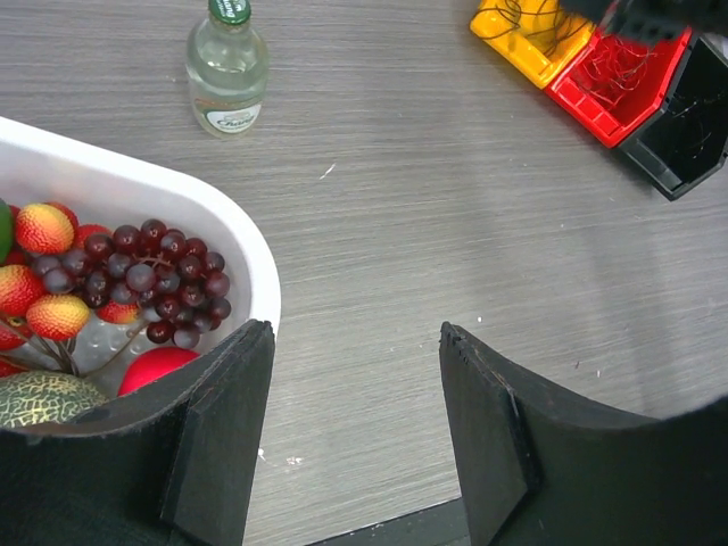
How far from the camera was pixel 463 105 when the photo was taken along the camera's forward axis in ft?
1.773

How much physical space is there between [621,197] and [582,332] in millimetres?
198

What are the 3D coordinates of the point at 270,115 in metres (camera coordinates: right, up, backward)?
(-0.099, 0.167, -0.465)

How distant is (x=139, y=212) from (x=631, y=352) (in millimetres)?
600

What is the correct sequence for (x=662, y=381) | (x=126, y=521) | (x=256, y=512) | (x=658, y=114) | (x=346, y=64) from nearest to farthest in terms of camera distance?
1. (x=126, y=521)
2. (x=256, y=512)
3. (x=346, y=64)
4. (x=658, y=114)
5. (x=662, y=381)

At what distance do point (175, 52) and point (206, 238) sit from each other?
0.701ft

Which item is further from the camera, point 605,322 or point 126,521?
point 605,322

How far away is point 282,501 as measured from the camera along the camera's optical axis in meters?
0.432

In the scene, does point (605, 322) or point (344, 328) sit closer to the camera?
point (344, 328)

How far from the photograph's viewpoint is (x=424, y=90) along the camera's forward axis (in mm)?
525

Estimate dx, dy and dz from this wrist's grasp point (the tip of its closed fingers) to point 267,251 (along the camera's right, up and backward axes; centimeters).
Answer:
(-6.3, 3.4, -15.7)

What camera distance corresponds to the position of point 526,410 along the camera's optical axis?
2.95 inches

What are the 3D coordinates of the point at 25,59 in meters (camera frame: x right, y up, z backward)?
(-0.307, 0.195, -0.400)

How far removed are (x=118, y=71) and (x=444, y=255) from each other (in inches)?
14.96

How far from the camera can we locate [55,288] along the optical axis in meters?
0.322

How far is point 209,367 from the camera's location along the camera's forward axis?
0.322 feet

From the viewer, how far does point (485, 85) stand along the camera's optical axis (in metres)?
0.553

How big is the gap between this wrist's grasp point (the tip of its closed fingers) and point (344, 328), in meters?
0.322

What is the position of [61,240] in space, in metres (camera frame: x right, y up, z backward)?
(-0.230, 0.026, -0.335)

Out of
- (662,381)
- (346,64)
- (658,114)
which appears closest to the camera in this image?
(346,64)

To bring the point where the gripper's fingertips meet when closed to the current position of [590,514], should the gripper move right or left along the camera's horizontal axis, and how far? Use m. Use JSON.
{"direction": "right", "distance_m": 0.033}

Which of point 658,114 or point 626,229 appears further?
point 626,229

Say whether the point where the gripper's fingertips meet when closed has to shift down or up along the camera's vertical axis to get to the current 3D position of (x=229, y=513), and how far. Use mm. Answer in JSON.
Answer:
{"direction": "down", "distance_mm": 36}

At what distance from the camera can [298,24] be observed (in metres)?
0.485

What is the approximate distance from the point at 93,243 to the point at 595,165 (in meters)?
0.591

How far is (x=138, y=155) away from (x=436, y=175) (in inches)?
12.37

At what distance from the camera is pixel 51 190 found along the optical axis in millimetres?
338
